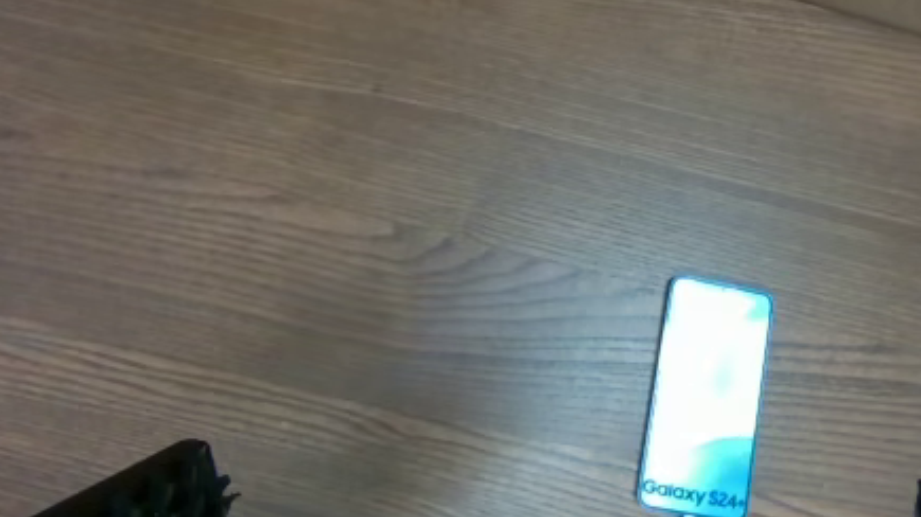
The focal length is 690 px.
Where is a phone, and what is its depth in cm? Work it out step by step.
Pixel: (718, 314)
Edges: (689, 514), (725, 284)
Apparent span = √((725 - 689)² + (514 - 284)²) = 233 px
True span ≈ 15.8 cm
Distance from the camera = focal length · true span / apparent span = 690 · 15.8 / 233 = 46.8 cm
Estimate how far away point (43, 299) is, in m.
0.44
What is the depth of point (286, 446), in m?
0.44
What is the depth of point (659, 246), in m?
0.50
